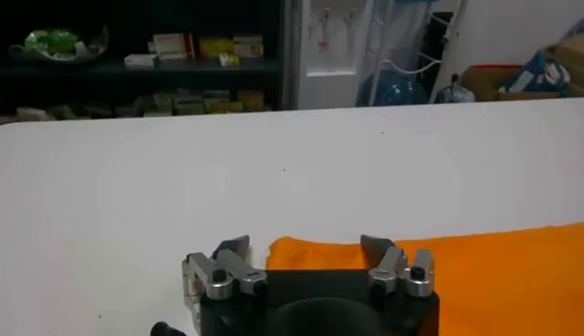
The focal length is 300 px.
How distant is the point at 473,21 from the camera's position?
1659 millimetres

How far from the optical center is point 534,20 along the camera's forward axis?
170.6cm

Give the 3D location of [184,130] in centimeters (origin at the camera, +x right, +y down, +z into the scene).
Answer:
(-12.6, -5.0, 35.4)

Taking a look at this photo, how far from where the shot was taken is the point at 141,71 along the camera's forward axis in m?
1.331

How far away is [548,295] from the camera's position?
0.204 meters

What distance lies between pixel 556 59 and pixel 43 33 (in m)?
2.566

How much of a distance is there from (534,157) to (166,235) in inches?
15.19

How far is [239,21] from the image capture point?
1.500 m

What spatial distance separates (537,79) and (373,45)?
2.983 ft

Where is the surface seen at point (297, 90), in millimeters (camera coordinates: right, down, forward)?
(27, -383, 1409)

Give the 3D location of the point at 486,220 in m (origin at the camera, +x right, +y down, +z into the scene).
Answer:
(0.168, 0.041, 0.258)

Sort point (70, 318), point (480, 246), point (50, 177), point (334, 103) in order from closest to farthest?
point (70, 318) → point (480, 246) → point (50, 177) → point (334, 103)

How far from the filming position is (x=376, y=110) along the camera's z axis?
1.320 feet

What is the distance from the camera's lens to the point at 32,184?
10.89 inches

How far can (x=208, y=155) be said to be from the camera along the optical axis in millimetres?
318

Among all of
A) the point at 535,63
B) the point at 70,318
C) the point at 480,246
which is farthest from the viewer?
the point at 535,63

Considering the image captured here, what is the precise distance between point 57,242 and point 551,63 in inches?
86.30

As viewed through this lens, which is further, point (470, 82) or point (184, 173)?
point (470, 82)

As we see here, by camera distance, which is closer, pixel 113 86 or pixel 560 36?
pixel 113 86

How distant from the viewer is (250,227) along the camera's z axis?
24.5 cm

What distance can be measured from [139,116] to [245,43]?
69.7 centimetres

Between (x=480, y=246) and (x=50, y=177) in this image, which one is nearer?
(x=480, y=246)

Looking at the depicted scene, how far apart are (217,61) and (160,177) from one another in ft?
4.191
